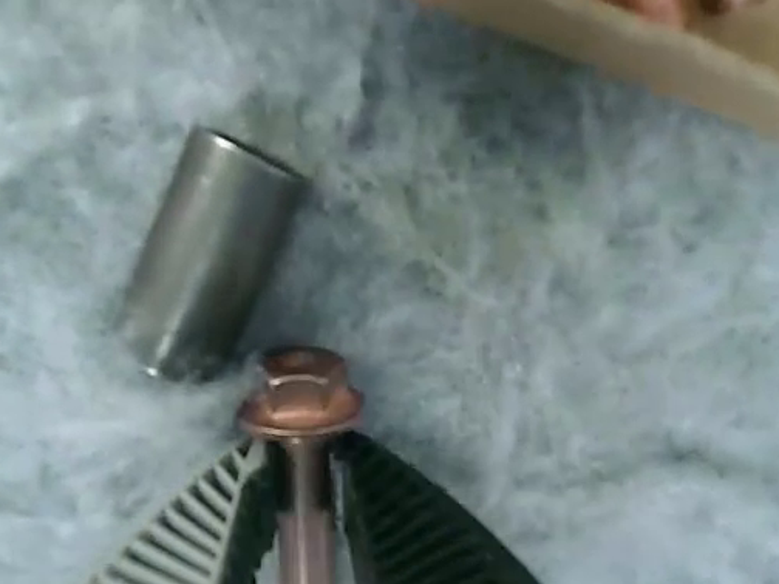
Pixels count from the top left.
Does the width of the dark sleeve exceed 1.2 inches? Answer yes or no. no
Report the depth value at the copper bolt. Roughly is fine. Roughly 5 inches from the viewpoint.
Tell me how far into the scene the dark sleeve sits, measured from the camera. Roughly is fine. Roughly 4 inches from the viewpoint.
